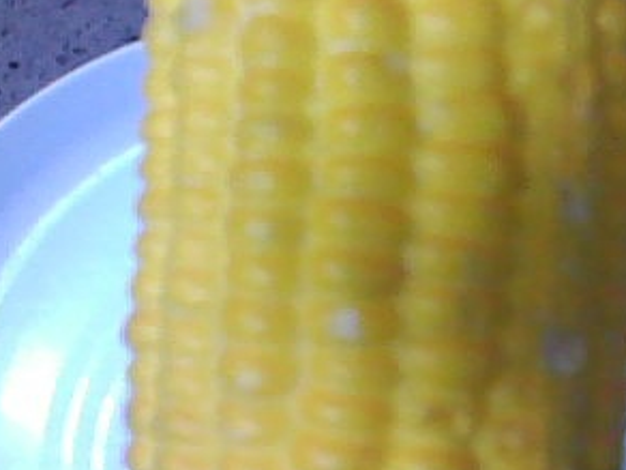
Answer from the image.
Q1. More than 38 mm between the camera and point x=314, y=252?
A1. yep

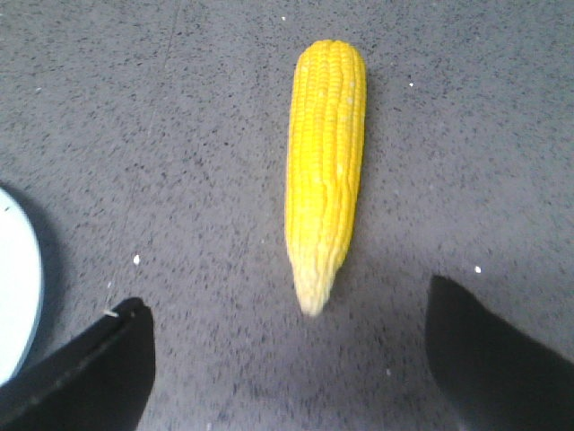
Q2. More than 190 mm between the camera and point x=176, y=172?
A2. yep

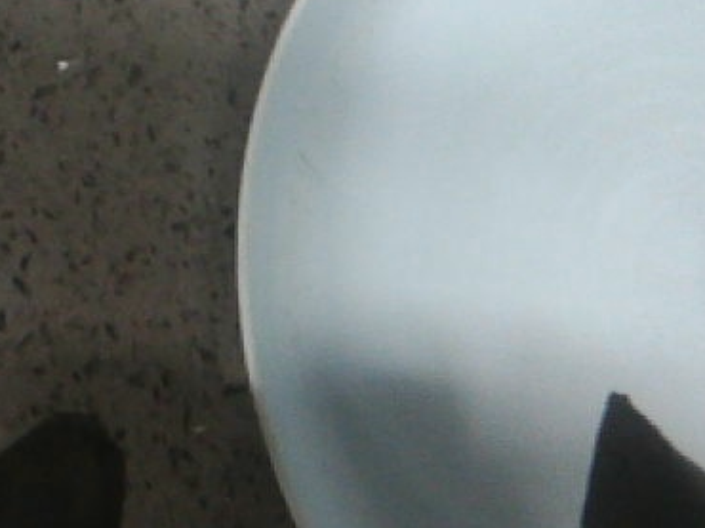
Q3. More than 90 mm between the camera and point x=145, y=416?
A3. yep

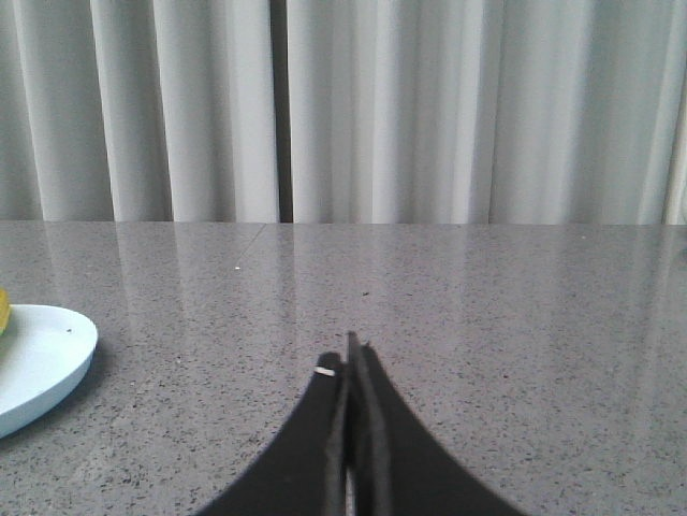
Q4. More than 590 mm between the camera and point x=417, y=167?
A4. yep

